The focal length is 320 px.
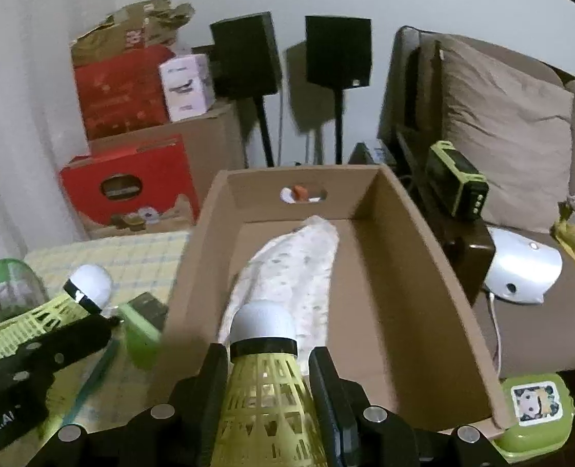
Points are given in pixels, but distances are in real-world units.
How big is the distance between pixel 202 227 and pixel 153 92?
1.750ft

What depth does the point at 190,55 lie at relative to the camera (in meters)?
0.648

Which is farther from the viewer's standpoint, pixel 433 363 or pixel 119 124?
pixel 119 124

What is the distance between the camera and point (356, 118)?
1.056 m

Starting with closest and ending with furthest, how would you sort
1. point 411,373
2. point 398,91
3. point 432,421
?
point 432,421, point 411,373, point 398,91

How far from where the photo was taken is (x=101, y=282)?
14.2 cm

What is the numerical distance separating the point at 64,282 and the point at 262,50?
0.653 meters

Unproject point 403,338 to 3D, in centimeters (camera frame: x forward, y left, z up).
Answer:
(29.4, -12.0, -10.4)

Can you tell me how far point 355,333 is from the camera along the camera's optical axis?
1.005 feet

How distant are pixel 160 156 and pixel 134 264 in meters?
0.318

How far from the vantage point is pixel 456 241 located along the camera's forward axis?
1.499 feet

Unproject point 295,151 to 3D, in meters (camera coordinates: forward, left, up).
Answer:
(1.149, -0.030, 0.303)

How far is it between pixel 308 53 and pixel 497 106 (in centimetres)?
55.2

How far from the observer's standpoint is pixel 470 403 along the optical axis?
0.570 ft

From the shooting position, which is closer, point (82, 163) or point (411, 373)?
point (411, 373)

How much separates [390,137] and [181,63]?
2.469ft

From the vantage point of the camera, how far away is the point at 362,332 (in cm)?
30.6

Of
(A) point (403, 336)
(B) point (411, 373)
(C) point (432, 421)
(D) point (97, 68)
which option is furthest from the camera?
(D) point (97, 68)

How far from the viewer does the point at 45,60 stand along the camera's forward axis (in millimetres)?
472

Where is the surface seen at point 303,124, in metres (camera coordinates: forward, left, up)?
(1.081, -0.059, 0.390)

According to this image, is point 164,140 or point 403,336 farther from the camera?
point 164,140

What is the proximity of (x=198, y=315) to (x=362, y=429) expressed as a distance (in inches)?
8.25

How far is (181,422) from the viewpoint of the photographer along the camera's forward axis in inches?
2.65
